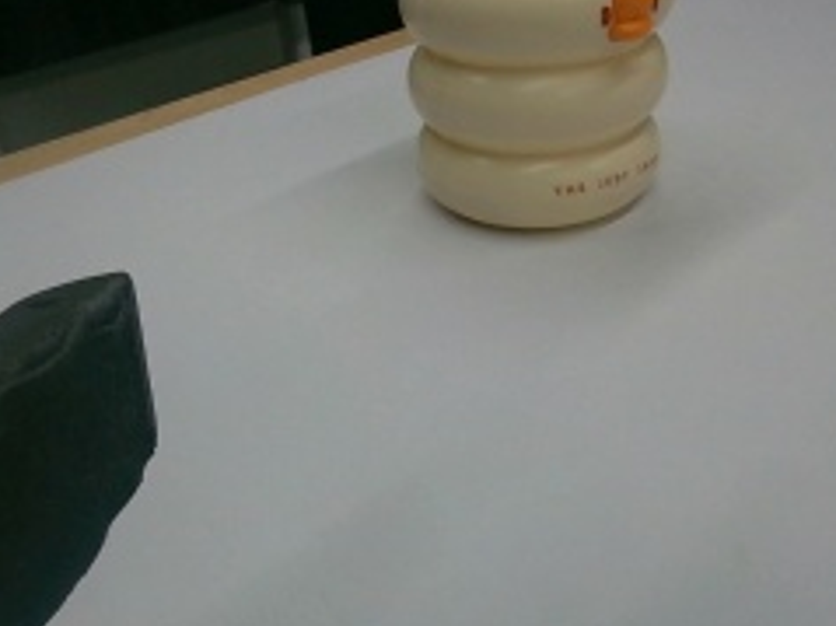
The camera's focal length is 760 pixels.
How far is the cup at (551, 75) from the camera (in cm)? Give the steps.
Actual size ≈ 9.6 cm
Endpoints: (411, 75), (666, 75)
Size in pixels = 666 - 411 = 255 px
Depth = focal length × actual size / size in pixels = 760 × 9.6 / 255 = 28.6 cm
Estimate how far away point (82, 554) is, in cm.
7.7
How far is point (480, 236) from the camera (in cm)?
30.6
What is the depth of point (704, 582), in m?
0.17
